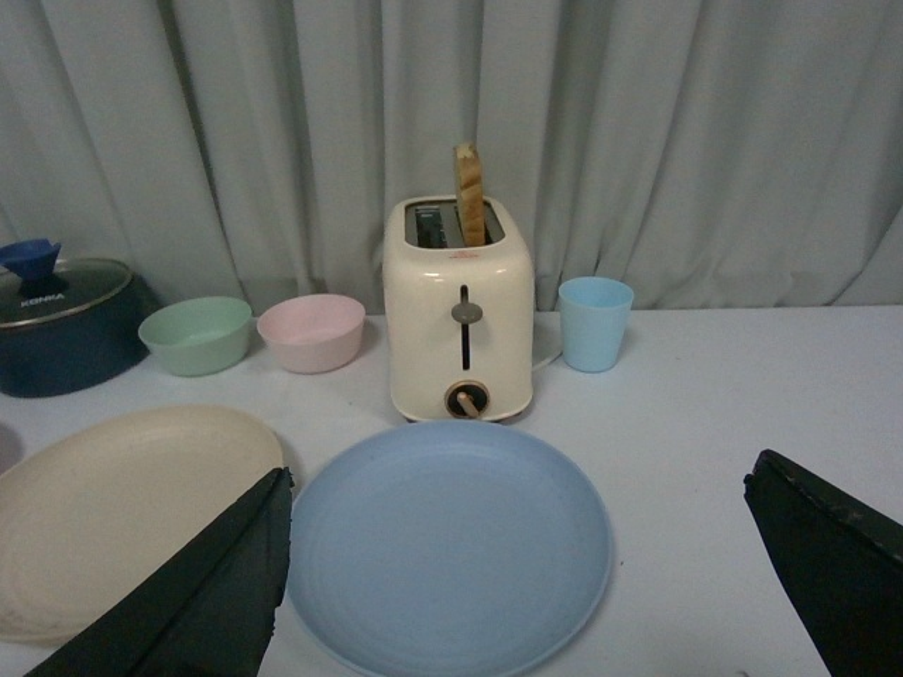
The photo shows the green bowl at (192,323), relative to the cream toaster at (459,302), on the left.
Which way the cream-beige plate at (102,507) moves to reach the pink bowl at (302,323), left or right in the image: right.
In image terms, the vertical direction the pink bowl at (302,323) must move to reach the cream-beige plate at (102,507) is down.
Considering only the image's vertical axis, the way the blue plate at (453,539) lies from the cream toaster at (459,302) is down.
